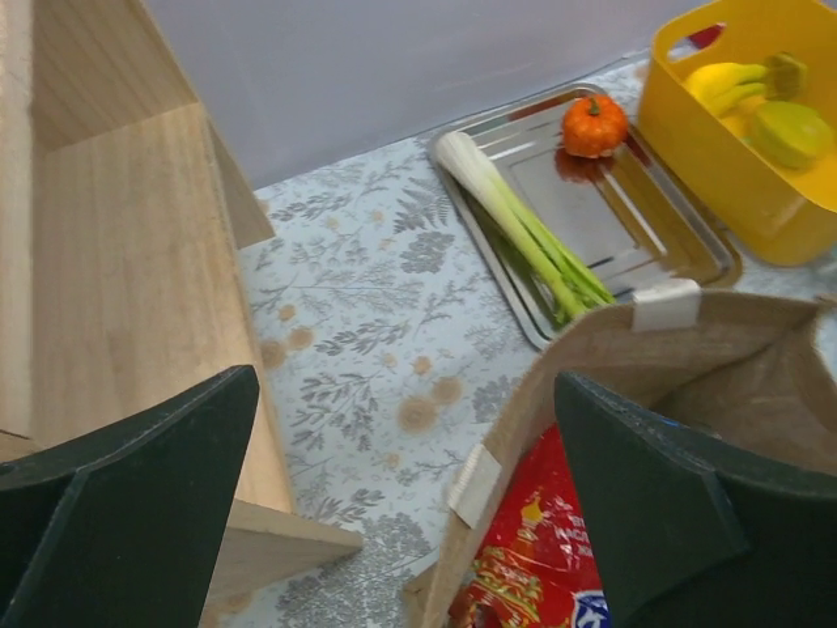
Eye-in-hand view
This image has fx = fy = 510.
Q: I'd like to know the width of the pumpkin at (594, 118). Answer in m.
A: 0.077 m
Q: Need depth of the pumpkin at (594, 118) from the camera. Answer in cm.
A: 61.9 cm
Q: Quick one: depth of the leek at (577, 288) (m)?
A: 0.556 m
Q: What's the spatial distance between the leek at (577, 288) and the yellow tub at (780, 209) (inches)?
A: 8.1 in
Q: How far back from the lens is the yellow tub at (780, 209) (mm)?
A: 499 mm
